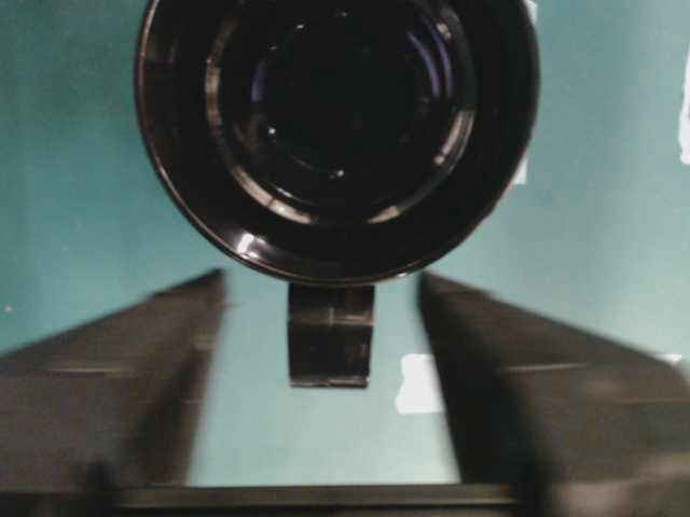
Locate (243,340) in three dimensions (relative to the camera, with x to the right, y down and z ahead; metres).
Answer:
(-0.026, 0.025, 0.198)

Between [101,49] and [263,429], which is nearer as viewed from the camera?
[101,49]

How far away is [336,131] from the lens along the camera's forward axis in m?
0.176

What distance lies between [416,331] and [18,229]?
11.7 cm

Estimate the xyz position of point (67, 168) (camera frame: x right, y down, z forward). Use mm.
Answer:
(-74, -24, 190)

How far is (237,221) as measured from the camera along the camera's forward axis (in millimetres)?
141

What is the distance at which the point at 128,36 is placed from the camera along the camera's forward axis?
18.3 cm

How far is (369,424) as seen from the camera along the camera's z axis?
20.2cm

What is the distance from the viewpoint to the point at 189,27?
0.136m

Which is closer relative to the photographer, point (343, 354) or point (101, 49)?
point (343, 354)

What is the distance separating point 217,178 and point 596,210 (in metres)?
0.104

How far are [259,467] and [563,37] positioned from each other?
0.149m

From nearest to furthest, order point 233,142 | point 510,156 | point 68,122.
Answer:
1. point 510,156
2. point 233,142
3. point 68,122

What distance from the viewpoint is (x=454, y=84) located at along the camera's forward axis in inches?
6.29

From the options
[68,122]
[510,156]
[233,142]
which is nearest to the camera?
[510,156]

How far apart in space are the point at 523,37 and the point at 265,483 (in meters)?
0.148

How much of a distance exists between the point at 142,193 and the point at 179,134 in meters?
0.058

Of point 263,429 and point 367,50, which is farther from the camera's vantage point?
point 263,429

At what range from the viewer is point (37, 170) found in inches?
7.51

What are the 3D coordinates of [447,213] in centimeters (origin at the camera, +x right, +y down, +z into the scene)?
(2.3, -0.8, 13.9)

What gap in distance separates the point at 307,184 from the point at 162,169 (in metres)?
0.055

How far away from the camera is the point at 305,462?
20.5cm

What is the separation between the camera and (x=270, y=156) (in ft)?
0.568
